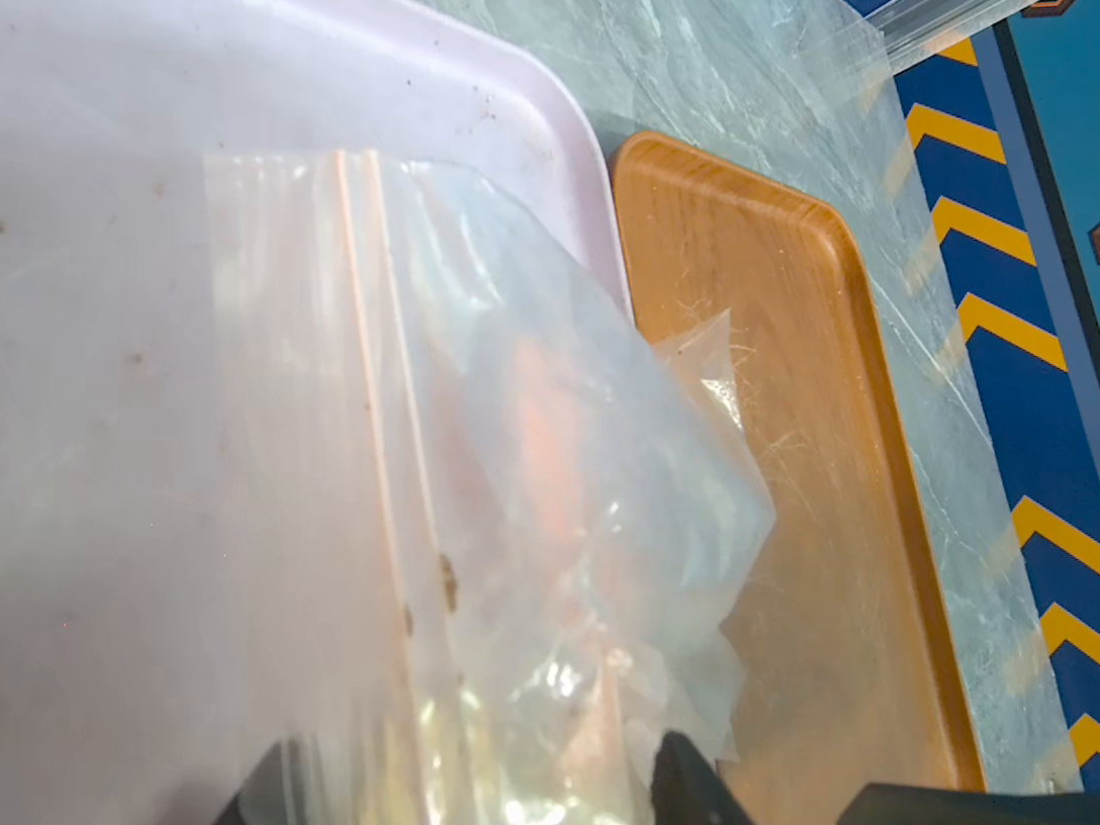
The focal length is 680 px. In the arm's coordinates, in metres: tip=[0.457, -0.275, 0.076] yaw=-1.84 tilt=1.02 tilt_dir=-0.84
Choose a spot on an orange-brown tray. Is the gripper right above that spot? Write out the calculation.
Orange-brown tray: at (853, 713)
Spot straight below the gripper: (309, 735)
Gap right in the picture ≈ 0.247 m
Gap up in the picture ≈ -0.012 m (measured in the arm's xy plane; from this camera angle, the point appears above the landing spot)
Picture right, in the arm's axes = (cos(yaw), sin(yaw)) = (cos(-1.84), sin(-1.84)) = (-0.266, -0.964)
Picture up, in the arm's axes = (-sin(yaw), cos(yaw)) = (0.964, -0.266)
Move = gap right * picture right + gap up * picture up = 0.247 * (-0.266, -0.964) + (-0.012) * (0.964, -0.266) = (-0.077, -0.235) m
Target = tip + move = (0.457, -0.275) + (-0.077, -0.235) = (0.380, -0.510) m
Length of the move = sqrt((-0.077)^2 + (-0.235)^2) = 0.247 m
Lined up (within 0.02 m)? 0.247 >= 0.02, so no
